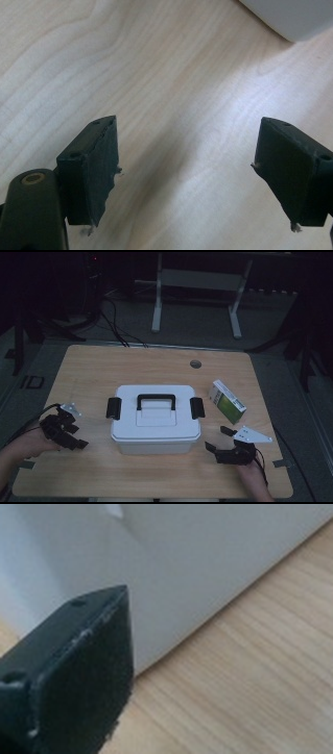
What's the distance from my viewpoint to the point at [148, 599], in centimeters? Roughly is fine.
16
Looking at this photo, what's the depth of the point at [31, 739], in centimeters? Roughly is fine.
7
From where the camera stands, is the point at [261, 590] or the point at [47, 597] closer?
point at [47, 597]
